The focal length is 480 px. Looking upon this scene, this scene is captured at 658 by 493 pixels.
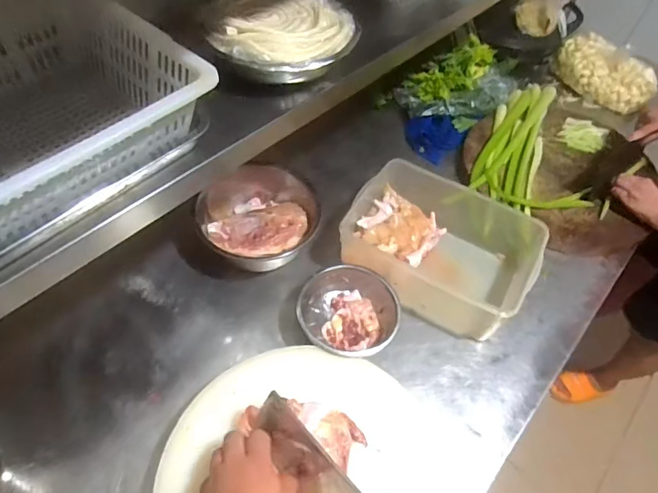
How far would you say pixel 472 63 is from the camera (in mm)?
1231

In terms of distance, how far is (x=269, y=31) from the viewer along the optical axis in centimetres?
65.5

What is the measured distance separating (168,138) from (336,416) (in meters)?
0.413

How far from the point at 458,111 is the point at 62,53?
838 mm

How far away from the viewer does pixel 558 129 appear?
114.8 cm

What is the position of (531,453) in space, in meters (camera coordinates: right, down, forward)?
(0.676, 0.693, 1.602)

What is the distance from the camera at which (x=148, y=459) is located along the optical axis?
675 mm

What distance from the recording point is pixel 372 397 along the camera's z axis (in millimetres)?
685

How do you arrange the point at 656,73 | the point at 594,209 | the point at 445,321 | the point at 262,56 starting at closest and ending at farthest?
the point at 262,56
the point at 445,321
the point at 594,209
the point at 656,73

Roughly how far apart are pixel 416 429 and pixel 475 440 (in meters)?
0.100

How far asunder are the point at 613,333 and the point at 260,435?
124.6 cm

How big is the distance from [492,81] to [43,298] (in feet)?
3.552

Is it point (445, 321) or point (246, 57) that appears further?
point (445, 321)

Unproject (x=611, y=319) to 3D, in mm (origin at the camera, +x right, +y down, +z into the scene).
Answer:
(820, 210, 1388)

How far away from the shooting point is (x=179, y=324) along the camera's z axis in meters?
0.802

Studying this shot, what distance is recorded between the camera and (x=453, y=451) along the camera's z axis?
27.78 inches

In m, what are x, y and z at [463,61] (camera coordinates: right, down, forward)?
(0.327, -0.451, 1.163)

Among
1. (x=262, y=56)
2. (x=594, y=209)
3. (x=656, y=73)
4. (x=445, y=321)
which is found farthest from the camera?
(x=656, y=73)

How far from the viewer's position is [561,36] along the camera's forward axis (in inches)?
52.23

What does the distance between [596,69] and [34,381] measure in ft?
4.677

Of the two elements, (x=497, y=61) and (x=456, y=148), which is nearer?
(x=456, y=148)

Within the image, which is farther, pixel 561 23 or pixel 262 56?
pixel 561 23

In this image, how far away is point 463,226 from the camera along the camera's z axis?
0.963m
